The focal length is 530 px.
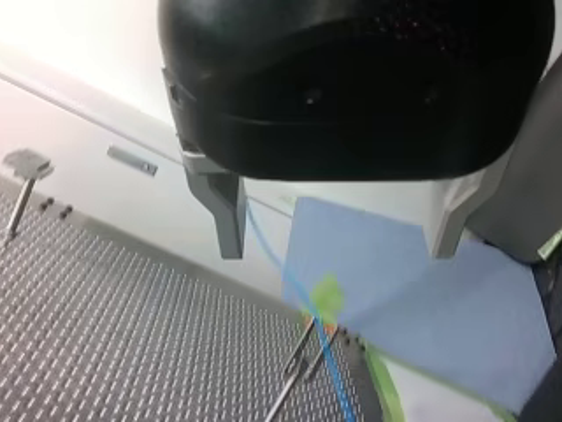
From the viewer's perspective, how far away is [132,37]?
143.2 cm

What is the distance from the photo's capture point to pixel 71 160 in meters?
1.28

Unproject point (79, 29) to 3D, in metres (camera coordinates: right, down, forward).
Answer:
(-0.518, -0.468, 1.410)

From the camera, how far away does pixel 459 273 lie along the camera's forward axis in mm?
1317

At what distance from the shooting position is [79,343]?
0.57 m

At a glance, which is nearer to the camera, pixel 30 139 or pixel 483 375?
pixel 483 375

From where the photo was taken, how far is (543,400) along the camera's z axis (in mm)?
949

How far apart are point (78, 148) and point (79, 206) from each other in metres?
0.14

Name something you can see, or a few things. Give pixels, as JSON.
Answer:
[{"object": "cable", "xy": [302, 294]}]

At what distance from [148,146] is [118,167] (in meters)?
0.09

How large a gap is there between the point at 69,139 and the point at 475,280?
103.1 cm

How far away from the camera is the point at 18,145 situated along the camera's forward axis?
1.26 m

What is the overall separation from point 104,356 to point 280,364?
25.2 cm

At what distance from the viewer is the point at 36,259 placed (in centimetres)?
67.1

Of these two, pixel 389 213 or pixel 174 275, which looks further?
pixel 389 213

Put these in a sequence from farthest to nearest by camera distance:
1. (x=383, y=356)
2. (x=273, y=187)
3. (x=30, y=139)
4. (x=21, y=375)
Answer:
(x=273, y=187), (x=30, y=139), (x=383, y=356), (x=21, y=375)

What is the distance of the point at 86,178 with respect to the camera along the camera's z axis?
1.29 metres

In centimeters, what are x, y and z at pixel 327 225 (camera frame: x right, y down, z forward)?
(11.7, 3.7, 133.0)
